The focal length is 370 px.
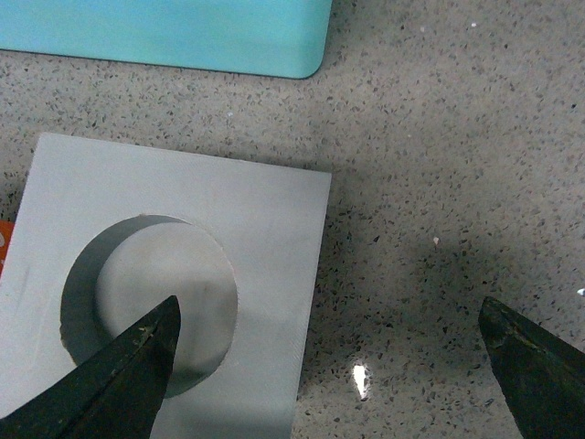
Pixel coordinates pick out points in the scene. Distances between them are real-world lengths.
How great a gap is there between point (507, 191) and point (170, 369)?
16.8 centimetres

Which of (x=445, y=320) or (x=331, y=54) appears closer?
(x=445, y=320)

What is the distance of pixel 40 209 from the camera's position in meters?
0.10

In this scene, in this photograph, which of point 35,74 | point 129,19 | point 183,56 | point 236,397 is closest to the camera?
point 236,397

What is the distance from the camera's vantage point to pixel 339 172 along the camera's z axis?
182 millimetres

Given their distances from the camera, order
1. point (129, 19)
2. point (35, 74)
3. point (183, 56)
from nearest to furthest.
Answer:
point (129, 19) → point (183, 56) → point (35, 74)

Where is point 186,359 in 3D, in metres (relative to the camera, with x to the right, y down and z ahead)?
(-0.032, 0.040, 0.108)

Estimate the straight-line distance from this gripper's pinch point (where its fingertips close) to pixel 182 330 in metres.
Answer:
0.04

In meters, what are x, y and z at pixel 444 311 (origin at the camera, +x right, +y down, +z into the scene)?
(0.071, 0.041, 0.169)

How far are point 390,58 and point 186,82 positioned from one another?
0.11 metres

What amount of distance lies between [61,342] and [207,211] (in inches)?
2.11

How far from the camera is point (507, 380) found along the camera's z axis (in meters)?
0.09

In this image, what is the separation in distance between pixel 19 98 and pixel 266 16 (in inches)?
5.96

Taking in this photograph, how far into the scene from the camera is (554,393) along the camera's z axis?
0.247 feet

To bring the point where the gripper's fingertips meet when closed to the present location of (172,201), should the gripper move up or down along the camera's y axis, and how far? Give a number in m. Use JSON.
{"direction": "up", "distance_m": 0.029}

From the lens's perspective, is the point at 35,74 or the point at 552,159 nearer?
the point at 552,159

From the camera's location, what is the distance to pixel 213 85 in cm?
19.1

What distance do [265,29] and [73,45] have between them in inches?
4.10

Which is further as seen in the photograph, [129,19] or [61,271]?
[129,19]

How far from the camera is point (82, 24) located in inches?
6.23

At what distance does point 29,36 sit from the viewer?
17.7 centimetres

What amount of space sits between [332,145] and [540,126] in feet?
0.34

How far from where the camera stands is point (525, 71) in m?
0.18

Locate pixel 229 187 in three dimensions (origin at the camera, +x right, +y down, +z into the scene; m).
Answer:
(-0.018, -0.011, 0.104)

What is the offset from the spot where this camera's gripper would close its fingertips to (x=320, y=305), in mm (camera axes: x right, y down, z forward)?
(5, 16, 72)

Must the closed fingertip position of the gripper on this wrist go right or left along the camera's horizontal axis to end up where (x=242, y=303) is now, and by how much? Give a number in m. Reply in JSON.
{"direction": "left", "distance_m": 0.022}

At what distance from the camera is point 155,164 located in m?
0.11
